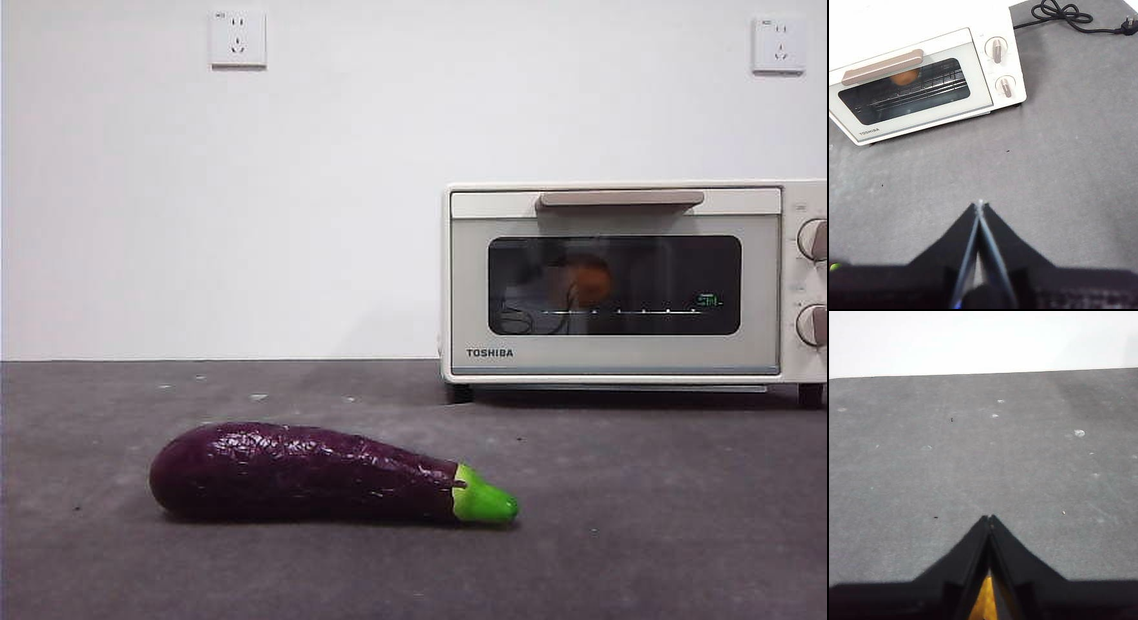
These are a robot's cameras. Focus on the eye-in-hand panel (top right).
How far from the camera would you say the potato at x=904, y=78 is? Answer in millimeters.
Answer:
Approx. 494 millimeters
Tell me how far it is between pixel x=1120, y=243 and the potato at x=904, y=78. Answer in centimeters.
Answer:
Approx. 41.4 centimeters
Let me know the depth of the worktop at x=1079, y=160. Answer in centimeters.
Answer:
Approx. 47.8 centimeters
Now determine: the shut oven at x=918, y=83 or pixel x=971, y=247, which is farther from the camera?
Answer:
The shut oven at x=918, y=83
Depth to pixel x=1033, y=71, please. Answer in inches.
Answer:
Approx. 25.4 inches
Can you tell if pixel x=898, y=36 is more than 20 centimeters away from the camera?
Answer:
Yes
